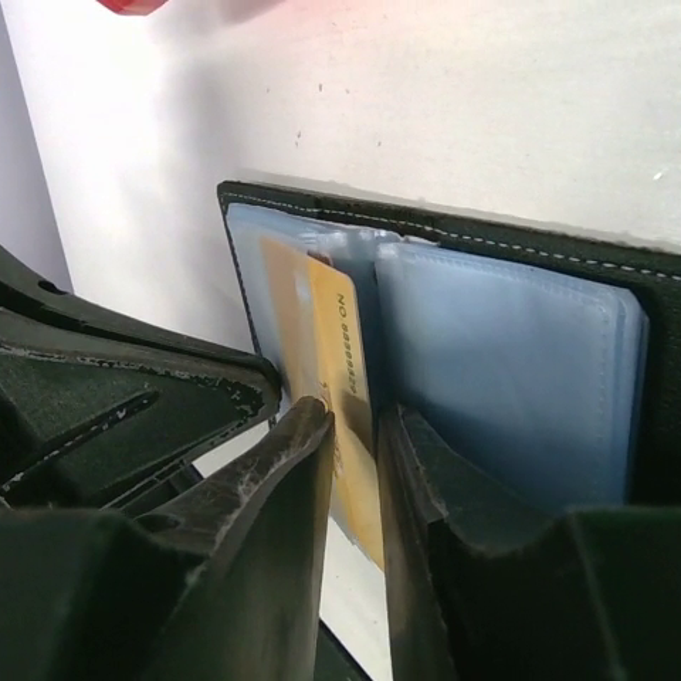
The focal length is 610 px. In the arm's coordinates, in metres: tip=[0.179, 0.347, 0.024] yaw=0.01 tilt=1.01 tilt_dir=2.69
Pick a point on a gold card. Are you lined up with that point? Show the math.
Gold card: pixel (336, 355)
Where the gripper would land if it went straight down: (355, 412)
Offset right in the picture ≈ -0.008 m
Offset up in the picture ≈ 0.013 m
Picture right, in the arm's axes = (cos(yaw), sin(yaw)) = (cos(0.01), sin(0.01)) = (1.000, 0.010)
Picture up, in the arm's axes = (-sin(yaw), cos(yaw)) = (-0.010, 1.000)
Move = offset right × picture right + offset up × picture up = -0.008 × (1.000, 0.010) + 0.013 × (-0.010, 1.000) = (-0.008, 0.013) m
Target = tip + move = (0.179, 0.347) + (-0.008, 0.013) = (0.171, 0.360) m
Length of the move = √((-0.008)² + 0.013²) = 0.015 m
Lined up (within 0.02 m)? 0.015 < 0.02, so yes
